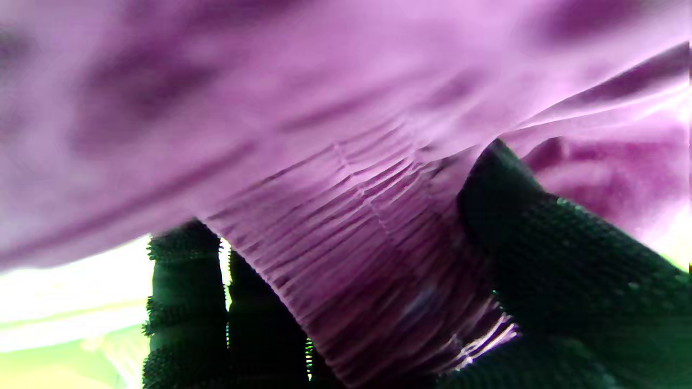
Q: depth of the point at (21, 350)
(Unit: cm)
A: 47.0 cm
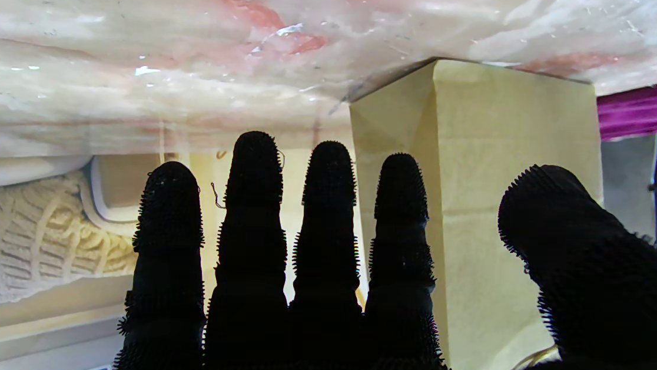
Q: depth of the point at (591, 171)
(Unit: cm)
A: 30.3 cm
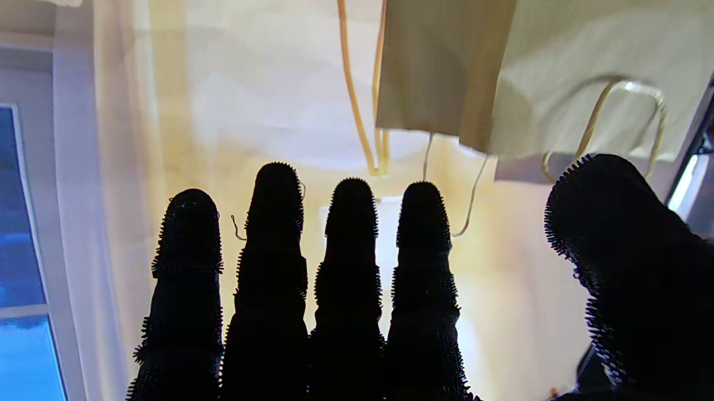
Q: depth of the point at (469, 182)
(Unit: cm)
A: 70.7 cm
